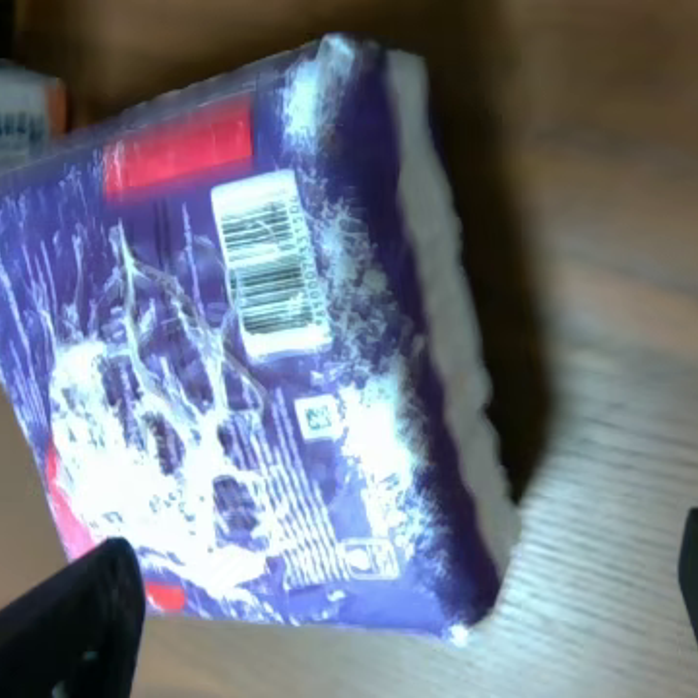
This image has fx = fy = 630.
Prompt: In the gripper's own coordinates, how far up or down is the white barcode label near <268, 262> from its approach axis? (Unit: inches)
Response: Up: 1.4 inches

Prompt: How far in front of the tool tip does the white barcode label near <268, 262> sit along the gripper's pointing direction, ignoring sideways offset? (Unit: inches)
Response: Approx. 1.7 inches

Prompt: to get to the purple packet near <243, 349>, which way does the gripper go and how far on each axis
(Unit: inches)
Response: Left: 1.2 inches, up: 0.7 inches, forward: 1.7 inches

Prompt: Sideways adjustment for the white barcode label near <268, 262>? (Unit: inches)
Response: Left: 0.9 inches

